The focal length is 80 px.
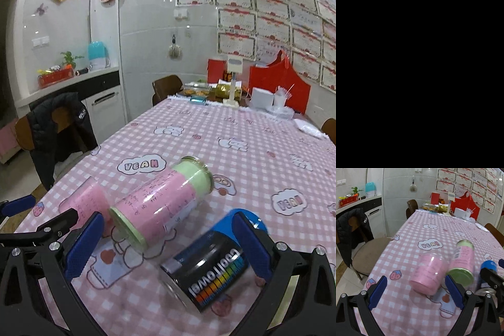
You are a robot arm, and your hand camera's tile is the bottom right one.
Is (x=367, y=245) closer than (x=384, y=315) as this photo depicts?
No

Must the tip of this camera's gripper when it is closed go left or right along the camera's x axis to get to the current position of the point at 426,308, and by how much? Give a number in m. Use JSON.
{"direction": "right", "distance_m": 0.022}

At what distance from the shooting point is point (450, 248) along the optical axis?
0.280m

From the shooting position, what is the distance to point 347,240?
472 millimetres

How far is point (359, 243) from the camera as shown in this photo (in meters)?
0.723

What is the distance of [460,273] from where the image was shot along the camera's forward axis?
137mm

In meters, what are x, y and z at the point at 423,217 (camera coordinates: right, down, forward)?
(0.027, -0.229, 0.499)

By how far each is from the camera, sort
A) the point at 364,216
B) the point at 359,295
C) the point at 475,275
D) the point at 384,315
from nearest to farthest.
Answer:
the point at 359,295 → the point at 384,315 → the point at 475,275 → the point at 364,216

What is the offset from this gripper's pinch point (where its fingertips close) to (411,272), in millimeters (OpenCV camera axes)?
(-14, 11, 61)

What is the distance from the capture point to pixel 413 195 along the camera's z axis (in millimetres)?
962

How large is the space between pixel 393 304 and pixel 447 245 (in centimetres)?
26.7

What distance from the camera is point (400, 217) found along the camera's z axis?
1229mm

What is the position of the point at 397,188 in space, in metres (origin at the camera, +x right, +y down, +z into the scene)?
(-0.315, -0.964, 0.894)

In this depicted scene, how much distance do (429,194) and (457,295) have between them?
1.226 meters

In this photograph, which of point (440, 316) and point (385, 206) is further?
point (385, 206)

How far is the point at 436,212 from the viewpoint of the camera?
1.989 ft

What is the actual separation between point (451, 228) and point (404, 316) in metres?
0.464

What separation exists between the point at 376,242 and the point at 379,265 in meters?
0.649

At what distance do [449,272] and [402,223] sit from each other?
132.0cm

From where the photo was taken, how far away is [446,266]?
0.161 m

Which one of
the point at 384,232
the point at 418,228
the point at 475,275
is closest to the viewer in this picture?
the point at 475,275

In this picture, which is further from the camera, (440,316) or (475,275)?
(475,275)

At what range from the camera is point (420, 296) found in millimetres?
148

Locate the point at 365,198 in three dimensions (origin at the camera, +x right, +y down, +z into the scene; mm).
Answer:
(-769, -793, 743)

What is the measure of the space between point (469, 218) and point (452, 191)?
1.774ft

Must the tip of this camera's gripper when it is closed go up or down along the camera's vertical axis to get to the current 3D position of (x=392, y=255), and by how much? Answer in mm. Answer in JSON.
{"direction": "up", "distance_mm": 29}

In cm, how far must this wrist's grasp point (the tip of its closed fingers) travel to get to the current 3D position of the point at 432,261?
4.2
